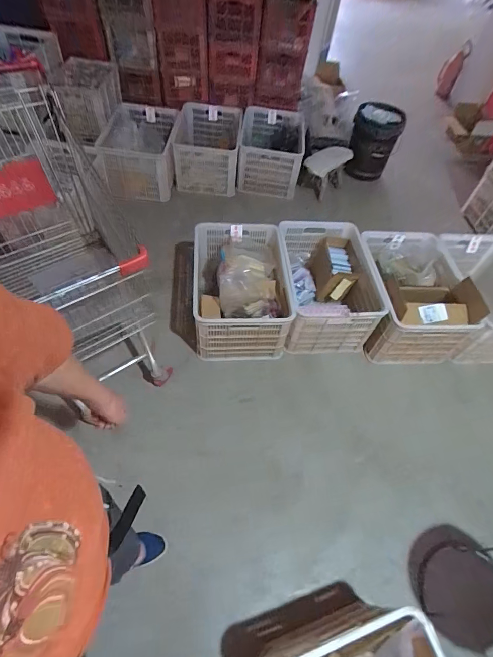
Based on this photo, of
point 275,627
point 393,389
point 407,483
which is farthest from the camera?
point 393,389

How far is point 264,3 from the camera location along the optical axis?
1.202 metres

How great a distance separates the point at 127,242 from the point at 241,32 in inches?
36.47

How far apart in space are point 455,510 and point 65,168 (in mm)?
1990

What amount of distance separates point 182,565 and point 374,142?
228.8cm

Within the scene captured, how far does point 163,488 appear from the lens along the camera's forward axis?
1.259 m

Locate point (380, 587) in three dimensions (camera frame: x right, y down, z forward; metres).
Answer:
(0.452, 0.873, 1.169)

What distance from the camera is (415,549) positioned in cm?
125.7

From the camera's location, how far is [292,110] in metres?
1.945

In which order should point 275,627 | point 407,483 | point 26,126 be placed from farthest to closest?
point 407,483 > point 26,126 > point 275,627

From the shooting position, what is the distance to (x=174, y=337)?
1.581 metres

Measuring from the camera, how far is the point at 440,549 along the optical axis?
4.025 feet

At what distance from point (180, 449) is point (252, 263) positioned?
0.839 metres

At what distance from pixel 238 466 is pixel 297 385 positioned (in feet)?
1.385

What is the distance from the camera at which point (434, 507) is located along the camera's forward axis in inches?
53.90

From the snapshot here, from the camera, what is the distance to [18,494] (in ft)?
0.756

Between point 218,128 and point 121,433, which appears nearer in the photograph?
point 121,433

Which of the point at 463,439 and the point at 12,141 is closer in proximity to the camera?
the point at 12,141

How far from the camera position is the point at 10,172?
43.34 inches

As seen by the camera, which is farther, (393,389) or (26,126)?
(393,389)

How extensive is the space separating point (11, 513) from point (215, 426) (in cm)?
122.2

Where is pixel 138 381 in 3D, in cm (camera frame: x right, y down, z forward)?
(-45.2, 22.0, 145.0)

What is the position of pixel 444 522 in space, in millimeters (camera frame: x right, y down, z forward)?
(766, 750, 1337)
